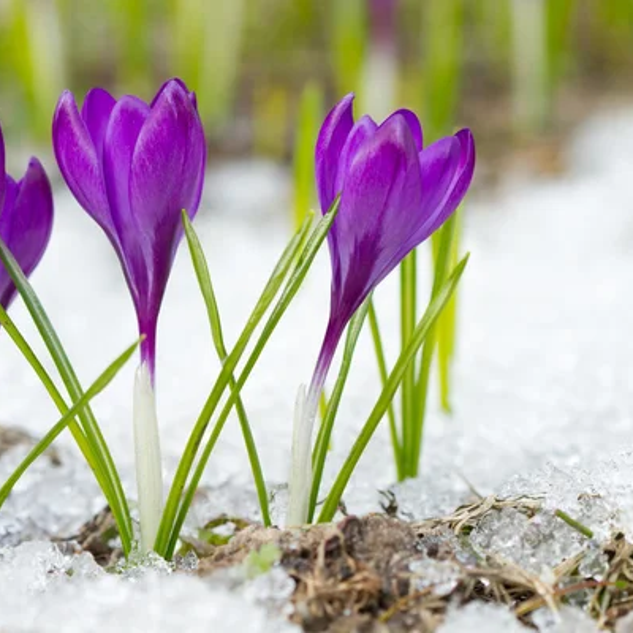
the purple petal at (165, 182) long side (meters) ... 0.05
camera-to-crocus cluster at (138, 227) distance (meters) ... 0.36
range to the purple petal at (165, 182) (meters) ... 0.35
